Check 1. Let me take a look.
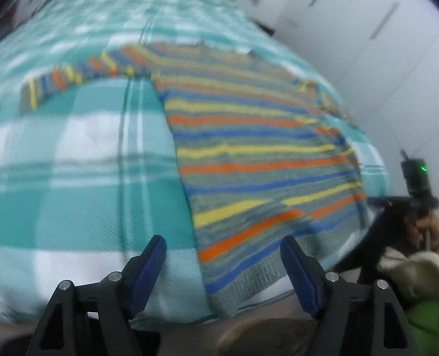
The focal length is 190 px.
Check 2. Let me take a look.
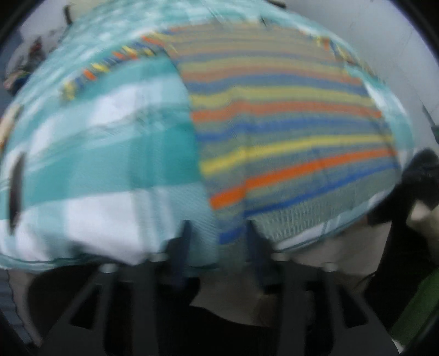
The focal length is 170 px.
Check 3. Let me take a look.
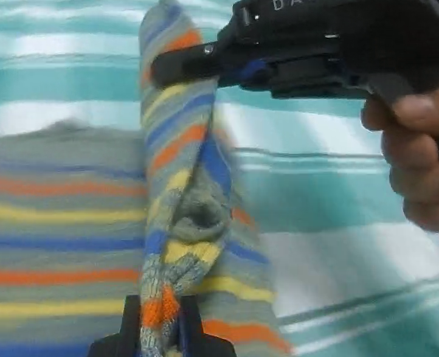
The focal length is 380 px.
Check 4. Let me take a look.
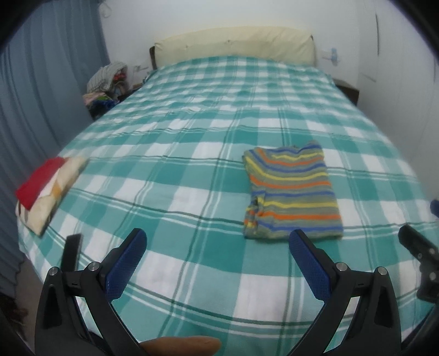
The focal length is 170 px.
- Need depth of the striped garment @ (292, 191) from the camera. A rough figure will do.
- about 32 cm
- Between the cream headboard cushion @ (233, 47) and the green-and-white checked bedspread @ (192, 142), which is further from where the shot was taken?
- the cream headboard cushion
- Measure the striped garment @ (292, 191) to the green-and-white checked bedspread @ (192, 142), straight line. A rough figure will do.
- about 33 cm
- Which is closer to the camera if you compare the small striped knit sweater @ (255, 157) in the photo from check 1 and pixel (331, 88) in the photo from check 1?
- the small striped knit sweater @ (255, 157) in the photo from check 1
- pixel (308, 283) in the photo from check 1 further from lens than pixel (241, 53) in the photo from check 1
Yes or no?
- no
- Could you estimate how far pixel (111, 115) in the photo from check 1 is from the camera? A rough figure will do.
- about 20 cm
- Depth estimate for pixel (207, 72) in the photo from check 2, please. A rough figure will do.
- about 20 cm
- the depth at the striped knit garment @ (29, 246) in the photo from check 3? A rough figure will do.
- about 22 cm
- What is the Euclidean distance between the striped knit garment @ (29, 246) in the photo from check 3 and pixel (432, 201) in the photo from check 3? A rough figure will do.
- about 24 cm
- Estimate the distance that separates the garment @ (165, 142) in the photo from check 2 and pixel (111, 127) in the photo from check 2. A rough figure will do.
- about 8 cm
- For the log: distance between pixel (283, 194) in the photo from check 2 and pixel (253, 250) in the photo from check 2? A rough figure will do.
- about 7 cm
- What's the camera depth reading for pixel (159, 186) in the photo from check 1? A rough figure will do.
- about 17 cm
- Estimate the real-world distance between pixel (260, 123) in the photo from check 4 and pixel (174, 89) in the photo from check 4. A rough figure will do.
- about 90 cm
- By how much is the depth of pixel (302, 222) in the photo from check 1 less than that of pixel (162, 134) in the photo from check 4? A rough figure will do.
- 38 cm
